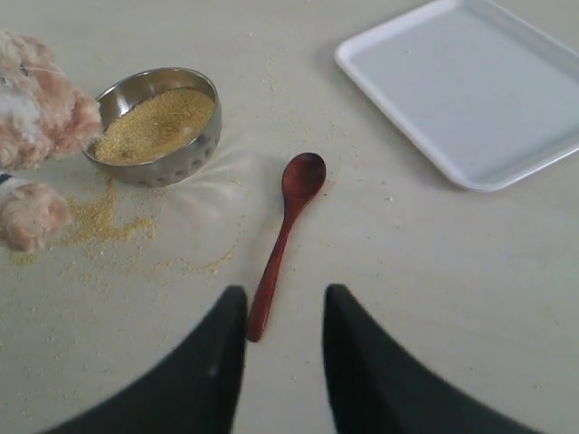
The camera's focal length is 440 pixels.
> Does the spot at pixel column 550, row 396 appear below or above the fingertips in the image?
Below.
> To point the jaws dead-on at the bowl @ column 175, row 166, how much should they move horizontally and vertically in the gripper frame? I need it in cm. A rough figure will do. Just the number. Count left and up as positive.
10, -4
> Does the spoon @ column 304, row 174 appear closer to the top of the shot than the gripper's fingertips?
Yes.
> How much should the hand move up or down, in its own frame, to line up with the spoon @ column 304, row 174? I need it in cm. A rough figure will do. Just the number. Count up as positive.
-5
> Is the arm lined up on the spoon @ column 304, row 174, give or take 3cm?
No.
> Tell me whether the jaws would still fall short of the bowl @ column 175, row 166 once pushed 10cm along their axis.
Yes.
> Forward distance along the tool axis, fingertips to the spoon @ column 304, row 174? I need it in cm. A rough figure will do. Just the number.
30
